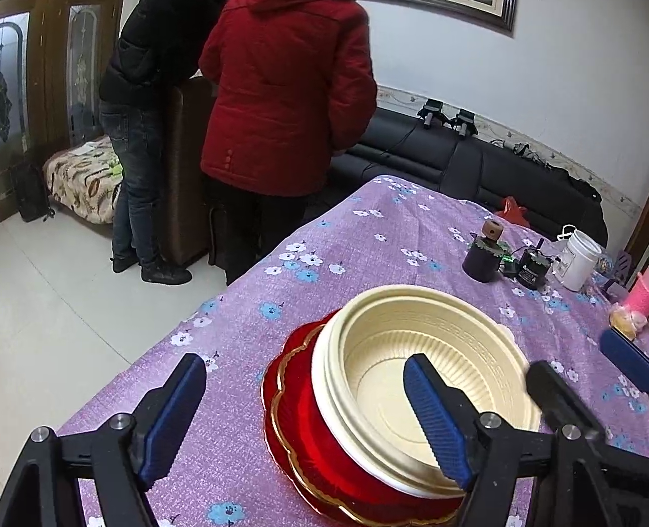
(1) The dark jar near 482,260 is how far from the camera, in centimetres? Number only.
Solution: 43.7
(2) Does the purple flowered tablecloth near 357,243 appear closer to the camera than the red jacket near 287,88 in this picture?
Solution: Yep
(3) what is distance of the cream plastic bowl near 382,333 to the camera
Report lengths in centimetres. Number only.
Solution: 21.1
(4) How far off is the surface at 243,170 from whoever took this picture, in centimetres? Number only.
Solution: 87.0
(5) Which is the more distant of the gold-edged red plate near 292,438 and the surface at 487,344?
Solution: surface at 487,344
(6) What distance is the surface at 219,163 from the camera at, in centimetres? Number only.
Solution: 88.9
